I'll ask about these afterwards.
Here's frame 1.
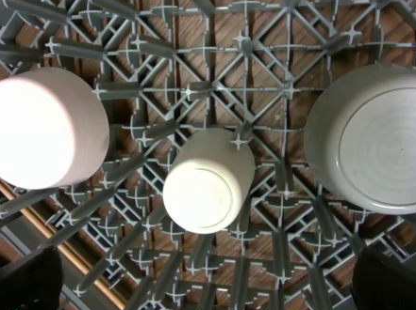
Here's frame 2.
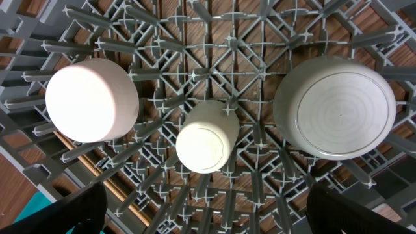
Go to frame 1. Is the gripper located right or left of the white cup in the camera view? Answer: Right.
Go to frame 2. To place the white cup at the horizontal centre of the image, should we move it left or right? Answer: Right.
